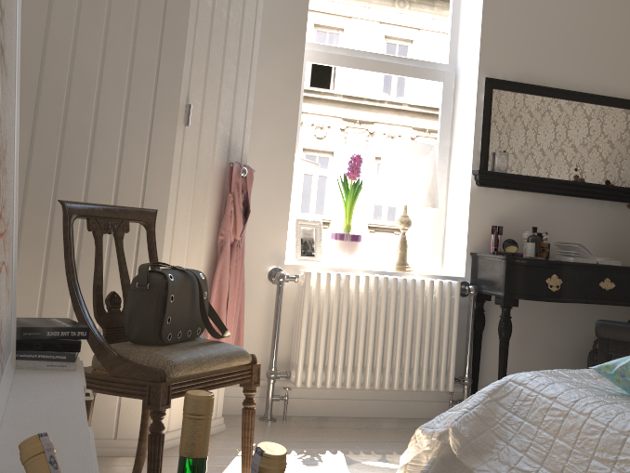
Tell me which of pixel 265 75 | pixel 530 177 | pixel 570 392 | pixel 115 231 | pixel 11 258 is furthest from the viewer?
pixel 530 177

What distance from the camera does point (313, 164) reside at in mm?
4160

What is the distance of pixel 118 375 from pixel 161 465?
0.27 meters

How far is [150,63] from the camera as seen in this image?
308 cm

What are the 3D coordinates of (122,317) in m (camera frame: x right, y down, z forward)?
(-0.63, 0.26, 2.75)

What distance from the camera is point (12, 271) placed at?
213 cm

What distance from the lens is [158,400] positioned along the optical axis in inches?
90.9

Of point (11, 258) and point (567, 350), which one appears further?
point (567, 350)

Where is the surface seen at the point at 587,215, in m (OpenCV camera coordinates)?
(1.47, -0.12, 4.42)

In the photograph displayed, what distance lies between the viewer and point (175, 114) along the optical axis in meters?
3.11

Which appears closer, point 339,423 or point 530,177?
point 339,423

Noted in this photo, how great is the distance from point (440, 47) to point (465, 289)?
4.41 feet

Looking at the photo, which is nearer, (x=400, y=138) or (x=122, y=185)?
(x=122, y=185)

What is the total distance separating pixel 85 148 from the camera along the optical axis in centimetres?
302

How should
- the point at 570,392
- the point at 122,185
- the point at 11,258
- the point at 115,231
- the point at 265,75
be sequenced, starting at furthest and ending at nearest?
the point at 265,75, the point at 122,185, the point at 115,231, the point at 570,392, the point at 11,258

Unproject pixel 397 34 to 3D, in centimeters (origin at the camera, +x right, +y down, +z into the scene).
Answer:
(45, -110, 437)

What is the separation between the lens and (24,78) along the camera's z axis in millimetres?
2950

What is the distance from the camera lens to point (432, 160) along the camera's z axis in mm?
4112

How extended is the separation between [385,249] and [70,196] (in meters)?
1.86

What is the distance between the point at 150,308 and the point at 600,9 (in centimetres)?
319

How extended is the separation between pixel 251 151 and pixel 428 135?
1078 millimetres

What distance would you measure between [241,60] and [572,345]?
92.1 inches

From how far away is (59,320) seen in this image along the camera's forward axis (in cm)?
240
